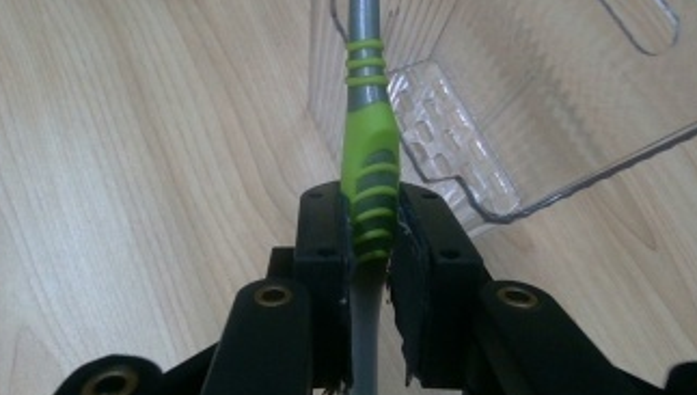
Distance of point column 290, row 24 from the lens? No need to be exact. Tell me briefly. About 0.26 meters.
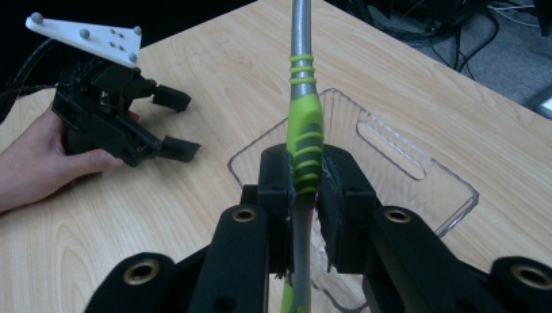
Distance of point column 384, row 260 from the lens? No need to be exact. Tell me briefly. About 0.07 meters.
